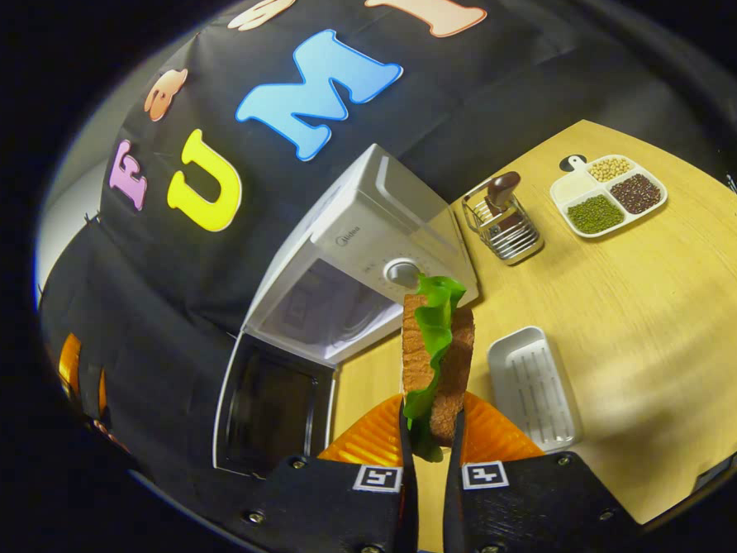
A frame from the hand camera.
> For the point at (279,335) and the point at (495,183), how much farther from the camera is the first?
30.9 cm
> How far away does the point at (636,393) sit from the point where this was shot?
12.0 cm
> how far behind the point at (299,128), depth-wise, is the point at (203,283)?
34.2 cm
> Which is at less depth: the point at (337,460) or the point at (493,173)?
the point at (337,460)
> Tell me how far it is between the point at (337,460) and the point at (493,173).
63.1 cm
